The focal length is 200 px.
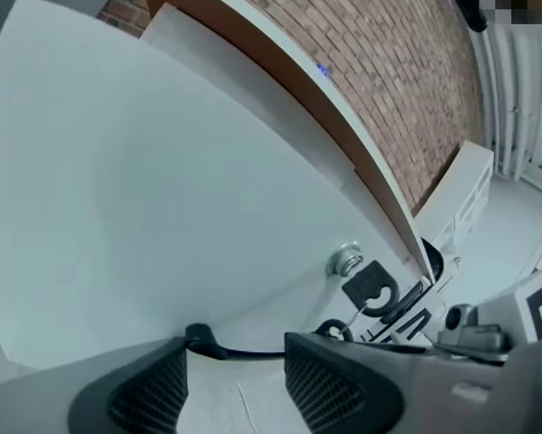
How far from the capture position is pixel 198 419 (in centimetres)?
37.5

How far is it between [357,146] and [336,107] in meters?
0.070

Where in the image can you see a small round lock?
(347,259)

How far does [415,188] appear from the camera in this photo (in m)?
1.466

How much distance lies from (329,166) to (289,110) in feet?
0.346

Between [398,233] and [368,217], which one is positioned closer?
[368,217]

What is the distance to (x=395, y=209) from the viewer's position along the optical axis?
357mm

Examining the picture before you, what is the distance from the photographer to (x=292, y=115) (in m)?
0.234

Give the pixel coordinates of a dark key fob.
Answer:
[378, 292]

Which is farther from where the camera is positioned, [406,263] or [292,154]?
[406,263]

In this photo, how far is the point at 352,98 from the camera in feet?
2.920

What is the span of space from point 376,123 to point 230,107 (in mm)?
1095

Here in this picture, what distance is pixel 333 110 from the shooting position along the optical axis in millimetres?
199

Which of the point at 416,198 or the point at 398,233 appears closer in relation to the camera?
the point at 398,233

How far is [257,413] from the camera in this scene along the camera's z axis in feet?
1.620

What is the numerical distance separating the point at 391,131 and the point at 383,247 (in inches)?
35.59

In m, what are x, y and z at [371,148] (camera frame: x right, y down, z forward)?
(0.120, -0.082, 0.232)

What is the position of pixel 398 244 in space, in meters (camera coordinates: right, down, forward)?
(0.367, 0.071, 0.547)

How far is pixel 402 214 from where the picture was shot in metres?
0.351
